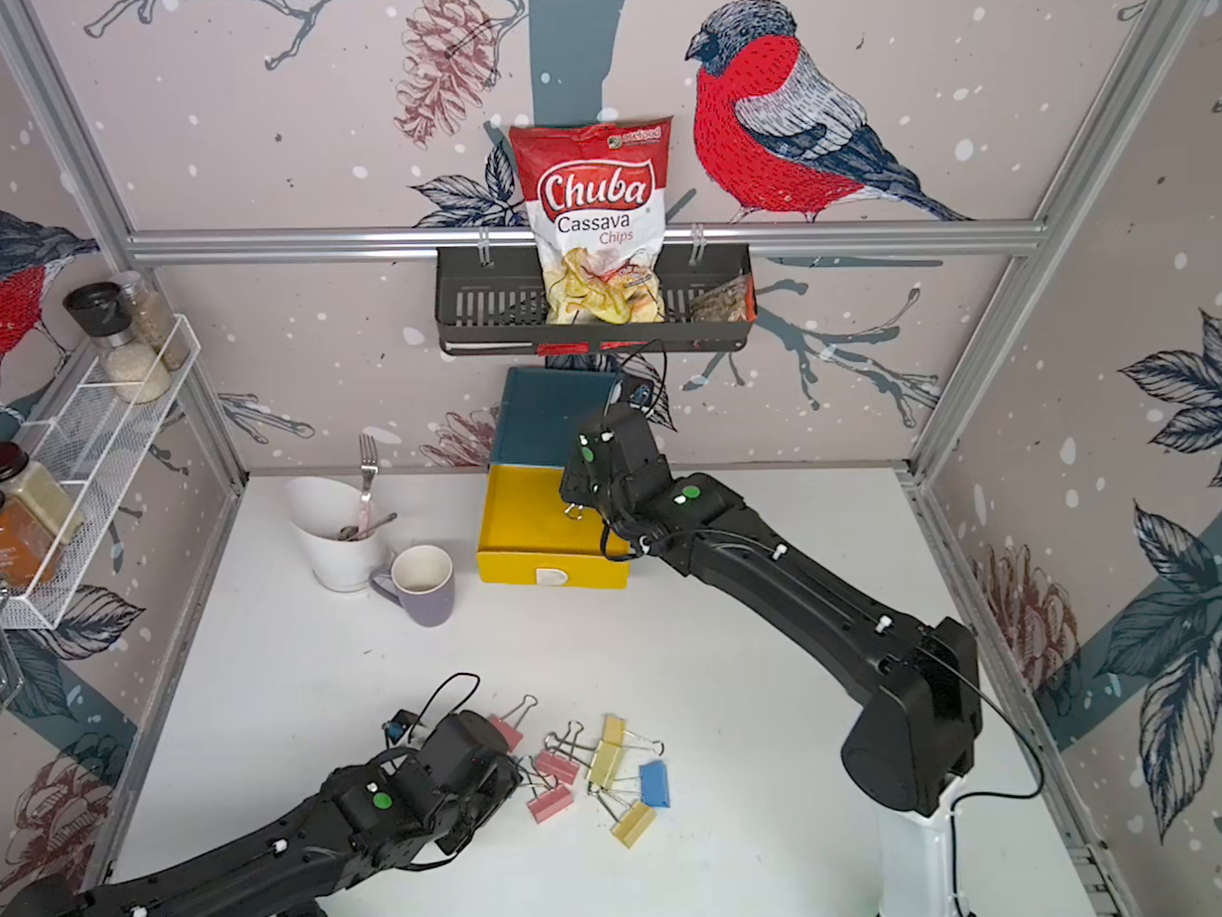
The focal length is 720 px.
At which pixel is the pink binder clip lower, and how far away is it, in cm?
(542, 806), 86.1 cm
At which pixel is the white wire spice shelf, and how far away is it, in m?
(102, 412), 0.865 m
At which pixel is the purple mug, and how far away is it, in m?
(422, 577), 1.015 m
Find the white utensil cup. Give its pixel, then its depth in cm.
(325, 514), 105.3 cm
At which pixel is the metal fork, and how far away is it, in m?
(368, 449), 1.040 m
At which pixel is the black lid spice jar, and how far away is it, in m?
(135, 371), 0.842 m
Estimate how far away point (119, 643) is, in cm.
95.9
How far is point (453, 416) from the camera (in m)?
1.21
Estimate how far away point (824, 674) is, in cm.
55.9
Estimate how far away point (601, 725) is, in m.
0.93
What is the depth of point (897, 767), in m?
0.51
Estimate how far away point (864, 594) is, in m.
0.55
